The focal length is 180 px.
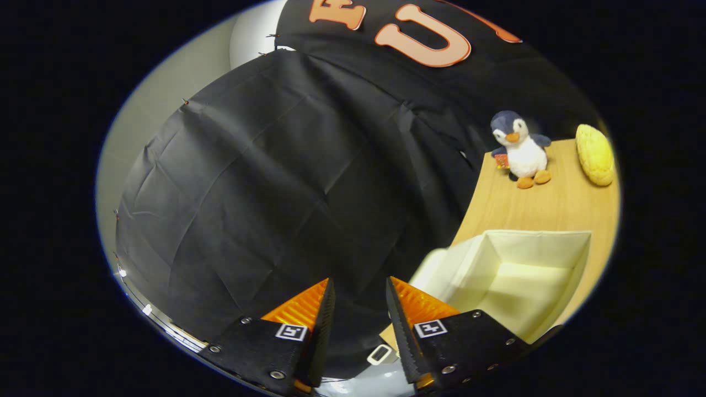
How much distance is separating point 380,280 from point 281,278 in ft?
1.435

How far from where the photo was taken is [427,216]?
0.883 metres

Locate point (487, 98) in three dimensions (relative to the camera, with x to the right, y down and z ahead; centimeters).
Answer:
(46.9, -44.7, 41.3)

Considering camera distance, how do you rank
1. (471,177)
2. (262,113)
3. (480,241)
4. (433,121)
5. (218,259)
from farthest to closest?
(471,177) → (433,121) → (262,113) → (218,259) → (480,241)

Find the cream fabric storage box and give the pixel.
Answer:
[529, 248]

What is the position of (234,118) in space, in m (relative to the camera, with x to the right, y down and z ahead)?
(-0.559, -0.451, 0.582)

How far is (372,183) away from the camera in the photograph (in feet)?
2.542

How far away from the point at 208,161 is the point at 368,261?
85.3 cm

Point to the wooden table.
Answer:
(551,204)

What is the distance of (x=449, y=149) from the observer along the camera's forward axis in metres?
0.772

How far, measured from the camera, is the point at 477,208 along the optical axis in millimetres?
476

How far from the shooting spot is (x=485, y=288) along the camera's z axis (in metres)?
0.247

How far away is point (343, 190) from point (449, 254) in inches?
18.86

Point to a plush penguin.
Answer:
(521, 149)

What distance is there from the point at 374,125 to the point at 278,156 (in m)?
0.460

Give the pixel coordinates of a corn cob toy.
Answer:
(594,154)

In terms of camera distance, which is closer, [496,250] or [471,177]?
[496,250]

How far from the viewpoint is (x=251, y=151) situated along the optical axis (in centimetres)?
61.3

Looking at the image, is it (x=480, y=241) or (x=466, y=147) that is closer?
(x=480, y=241)

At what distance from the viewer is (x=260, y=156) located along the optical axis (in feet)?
2.048

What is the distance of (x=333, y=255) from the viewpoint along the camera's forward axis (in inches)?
27.33
